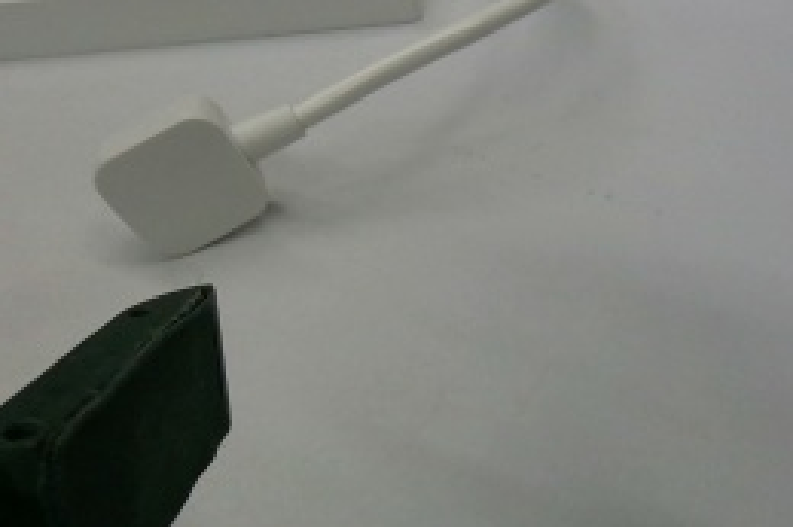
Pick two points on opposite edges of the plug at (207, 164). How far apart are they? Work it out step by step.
Actual size ≈ 5.2 cm
Opposite edges: (116, 213), (294, 118)
Size in pixels = sqrt((294 - 116)^2 + (213 - 118)^2) = 202 px
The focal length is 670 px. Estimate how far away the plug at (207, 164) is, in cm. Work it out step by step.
Distance from the camera = focal length * actual size / size in pixels = 670 * 5.2 / 202 = 17.2 cm
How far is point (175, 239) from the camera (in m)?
0.183
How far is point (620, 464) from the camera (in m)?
0.138
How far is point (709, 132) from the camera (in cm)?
21.2
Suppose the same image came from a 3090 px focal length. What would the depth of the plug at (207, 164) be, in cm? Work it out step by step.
Distance from the camera = focal length * actual size / size in pixels = 3090 * 5.2 / 202 = 79.5 cm
